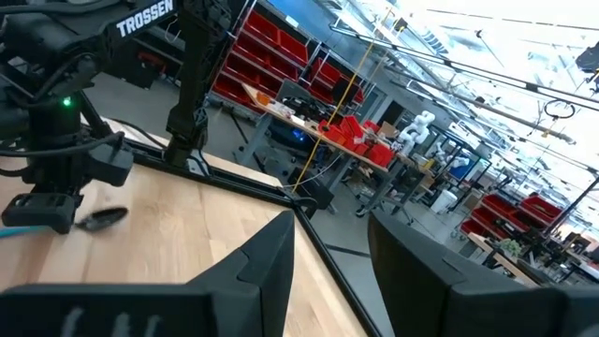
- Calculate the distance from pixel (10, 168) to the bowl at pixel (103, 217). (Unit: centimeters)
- About 15.8 cm
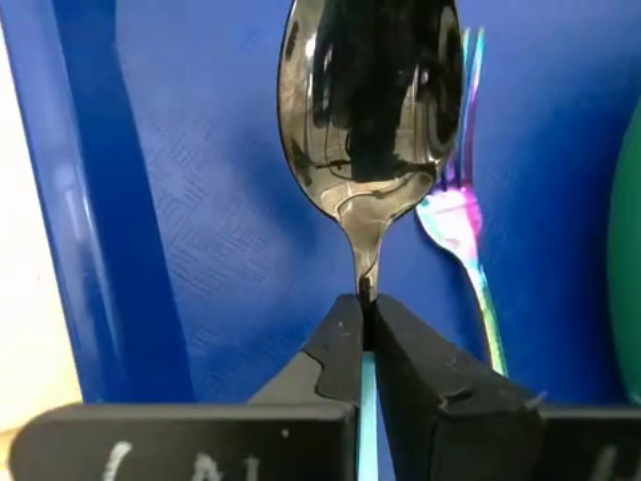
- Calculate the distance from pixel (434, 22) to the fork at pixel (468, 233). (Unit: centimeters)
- About 7.4 cm
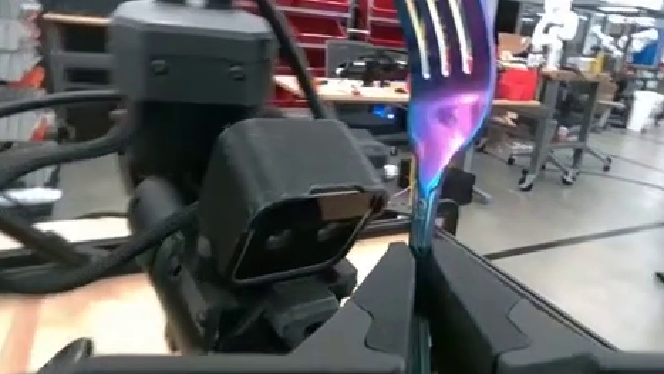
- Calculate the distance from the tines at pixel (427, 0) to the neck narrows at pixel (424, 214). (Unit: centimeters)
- About 4.9 cm
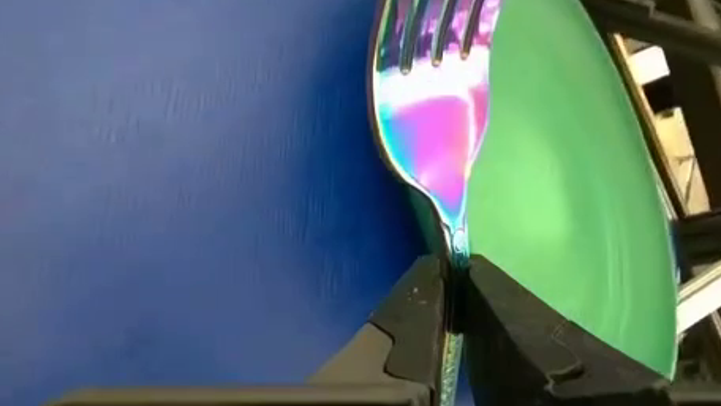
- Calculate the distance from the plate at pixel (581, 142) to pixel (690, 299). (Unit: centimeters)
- About 14.8 cm
